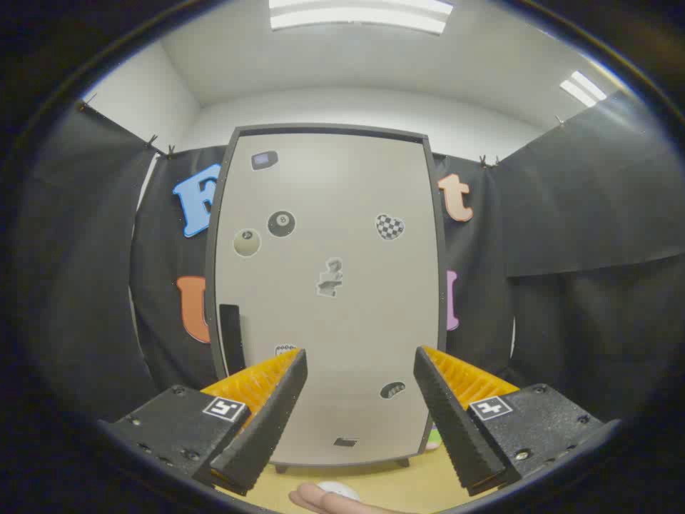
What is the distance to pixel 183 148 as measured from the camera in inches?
58.74

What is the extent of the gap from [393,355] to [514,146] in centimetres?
235.7

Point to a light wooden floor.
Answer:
[391, 480]

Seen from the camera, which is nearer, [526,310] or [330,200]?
[330,200]

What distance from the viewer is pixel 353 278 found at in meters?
0.349

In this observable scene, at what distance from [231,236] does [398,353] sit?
339 mm

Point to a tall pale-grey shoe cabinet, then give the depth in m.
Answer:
[327,300], 0.340 m

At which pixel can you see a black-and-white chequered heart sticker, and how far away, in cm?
(389, 226), 36.8 cm

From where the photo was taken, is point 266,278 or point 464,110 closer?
point 266,278

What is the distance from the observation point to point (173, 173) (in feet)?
2.912

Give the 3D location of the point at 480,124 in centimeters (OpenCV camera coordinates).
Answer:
(124.5, -143.7, 154.6)

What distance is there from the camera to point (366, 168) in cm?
38.0

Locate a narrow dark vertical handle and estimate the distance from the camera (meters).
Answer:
(231,337), 0.292 meters

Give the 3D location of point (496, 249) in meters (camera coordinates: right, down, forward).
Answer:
(0.765, -0.051, 0.984)

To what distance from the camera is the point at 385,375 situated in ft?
1.085

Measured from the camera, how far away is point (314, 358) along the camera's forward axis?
0.325 meters

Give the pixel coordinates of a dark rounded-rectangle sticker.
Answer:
(264, 160)

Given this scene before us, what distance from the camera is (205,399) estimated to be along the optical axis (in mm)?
64

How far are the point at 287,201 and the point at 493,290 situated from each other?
105.3 centimetres

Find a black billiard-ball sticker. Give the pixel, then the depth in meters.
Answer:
(281, 223), 0.350 meters

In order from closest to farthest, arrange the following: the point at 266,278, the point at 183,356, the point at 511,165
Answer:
the point at 266,278 → the point at 183,356 → the point at 511,165

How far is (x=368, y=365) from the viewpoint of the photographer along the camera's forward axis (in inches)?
13.03

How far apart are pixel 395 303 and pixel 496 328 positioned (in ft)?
3.072
